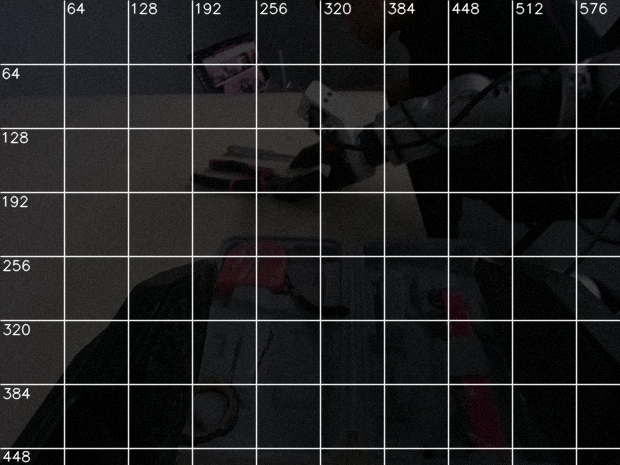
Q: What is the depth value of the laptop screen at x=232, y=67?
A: 103.1 cm
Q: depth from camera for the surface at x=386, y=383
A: 25.1 cm
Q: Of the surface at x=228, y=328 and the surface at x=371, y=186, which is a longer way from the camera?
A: the surface at x=371, y=186
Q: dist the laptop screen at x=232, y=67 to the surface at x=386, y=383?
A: 98.9 cm
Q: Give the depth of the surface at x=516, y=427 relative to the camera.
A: 22.9 cm
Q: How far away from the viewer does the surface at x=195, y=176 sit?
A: 46.7 cm
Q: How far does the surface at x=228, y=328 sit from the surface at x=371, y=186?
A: 24.8 cm
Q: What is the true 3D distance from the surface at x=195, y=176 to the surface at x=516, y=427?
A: 40.2 cm
